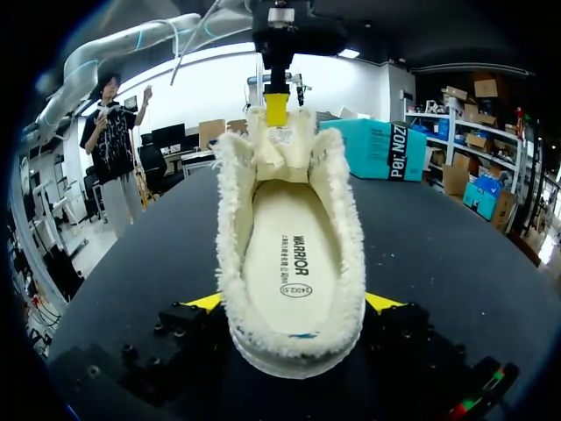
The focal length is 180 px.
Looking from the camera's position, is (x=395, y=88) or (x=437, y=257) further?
(x=395, y=88)

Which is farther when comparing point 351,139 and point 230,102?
point 230,102

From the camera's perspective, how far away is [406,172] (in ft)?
1.35

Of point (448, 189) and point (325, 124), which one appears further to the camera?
point (448, 189)

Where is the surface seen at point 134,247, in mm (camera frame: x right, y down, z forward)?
(-198, 29, 167)

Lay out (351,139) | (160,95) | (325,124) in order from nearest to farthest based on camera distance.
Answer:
(351,139) → (325,124) → (160,95)

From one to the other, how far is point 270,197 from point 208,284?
90 millimetres

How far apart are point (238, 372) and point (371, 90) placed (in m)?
4.48

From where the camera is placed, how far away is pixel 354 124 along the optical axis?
15.08 inches

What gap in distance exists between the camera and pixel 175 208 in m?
0.27

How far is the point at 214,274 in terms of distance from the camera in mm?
141

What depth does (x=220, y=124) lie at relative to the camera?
4.858 feet

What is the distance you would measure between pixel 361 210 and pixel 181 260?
0.779 feet

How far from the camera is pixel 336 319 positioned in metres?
0.06

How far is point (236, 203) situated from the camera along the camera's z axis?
0.316 ft

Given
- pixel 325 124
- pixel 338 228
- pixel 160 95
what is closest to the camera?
pixel 338 228

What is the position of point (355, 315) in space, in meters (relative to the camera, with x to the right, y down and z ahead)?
(0.025, 0.036, 0.063)

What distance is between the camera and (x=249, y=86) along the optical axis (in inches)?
53.16

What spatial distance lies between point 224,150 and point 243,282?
8.0 cm

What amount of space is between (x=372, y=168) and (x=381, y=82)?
4374 mm

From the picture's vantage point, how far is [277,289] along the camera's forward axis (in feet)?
0.31

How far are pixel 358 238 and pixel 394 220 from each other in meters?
0.17

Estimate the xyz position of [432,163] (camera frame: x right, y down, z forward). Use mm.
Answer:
(2253, -977, 2209)
